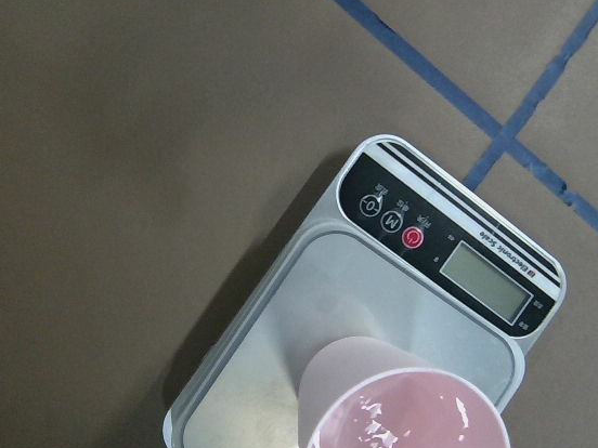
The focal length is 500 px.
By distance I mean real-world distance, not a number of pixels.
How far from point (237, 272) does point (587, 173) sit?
0.703 feet

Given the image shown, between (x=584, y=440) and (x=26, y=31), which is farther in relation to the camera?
(x=584, y=440)

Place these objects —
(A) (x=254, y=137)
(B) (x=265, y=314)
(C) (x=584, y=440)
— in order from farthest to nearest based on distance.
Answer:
(C) (x=584, y=440) > (A) (x=254, y=137) > (B) (x=265, y=314)

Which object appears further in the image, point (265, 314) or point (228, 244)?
point (228, 244)

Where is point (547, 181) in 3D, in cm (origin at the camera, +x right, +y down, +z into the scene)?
(14.7, -2.5, 29.4)

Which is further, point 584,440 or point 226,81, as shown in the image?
point 584,440

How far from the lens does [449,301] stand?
0.266m

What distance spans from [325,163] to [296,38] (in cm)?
6.9

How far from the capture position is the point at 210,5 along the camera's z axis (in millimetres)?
270

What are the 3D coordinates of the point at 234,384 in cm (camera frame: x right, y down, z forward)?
(-3.3, 8.2, 25.4)

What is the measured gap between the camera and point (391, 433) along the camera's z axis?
0.221 m

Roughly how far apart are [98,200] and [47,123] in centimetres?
4.6

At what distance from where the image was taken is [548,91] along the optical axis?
29.1cm

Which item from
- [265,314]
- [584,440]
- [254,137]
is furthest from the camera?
[584,440]

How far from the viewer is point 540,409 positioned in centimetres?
30.3

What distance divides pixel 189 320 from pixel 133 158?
0.302 feet

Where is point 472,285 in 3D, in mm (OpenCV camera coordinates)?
(97, 34, 278)

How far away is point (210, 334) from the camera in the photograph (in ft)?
0.912

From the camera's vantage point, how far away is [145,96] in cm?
26.8

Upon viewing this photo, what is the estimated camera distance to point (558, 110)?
0.959 ft

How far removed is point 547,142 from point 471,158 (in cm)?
4.8

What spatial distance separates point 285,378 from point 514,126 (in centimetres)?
19.2

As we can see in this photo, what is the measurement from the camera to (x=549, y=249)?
29.7cm
